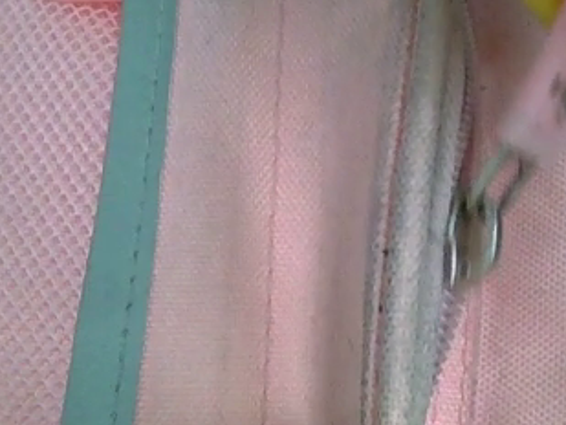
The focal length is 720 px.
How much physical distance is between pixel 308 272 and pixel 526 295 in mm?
32

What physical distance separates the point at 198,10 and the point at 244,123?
0.067ft

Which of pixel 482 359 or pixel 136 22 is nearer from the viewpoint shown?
pixel 482 359

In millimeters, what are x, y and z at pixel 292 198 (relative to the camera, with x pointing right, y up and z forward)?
(2, 2, 113)

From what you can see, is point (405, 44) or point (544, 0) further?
point (405, 44)

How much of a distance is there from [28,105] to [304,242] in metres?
0.051

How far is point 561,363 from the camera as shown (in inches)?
3.87

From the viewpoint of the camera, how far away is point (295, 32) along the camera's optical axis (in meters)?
0.118

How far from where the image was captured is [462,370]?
10.0 cm

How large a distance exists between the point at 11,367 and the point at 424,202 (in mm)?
65

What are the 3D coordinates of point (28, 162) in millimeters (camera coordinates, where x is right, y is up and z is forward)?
(-40, 8, 121)

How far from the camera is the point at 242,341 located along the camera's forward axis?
10.8 centimetres

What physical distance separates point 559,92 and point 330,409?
0.175 ft

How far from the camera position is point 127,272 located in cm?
11.1

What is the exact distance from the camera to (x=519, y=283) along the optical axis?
103 mm

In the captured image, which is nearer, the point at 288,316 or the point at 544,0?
the point at 544,0

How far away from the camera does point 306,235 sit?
0.361ft

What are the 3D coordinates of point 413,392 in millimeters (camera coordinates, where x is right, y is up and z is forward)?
(15, -21, 83)

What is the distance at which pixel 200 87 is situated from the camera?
117mm

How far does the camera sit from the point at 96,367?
0.108m
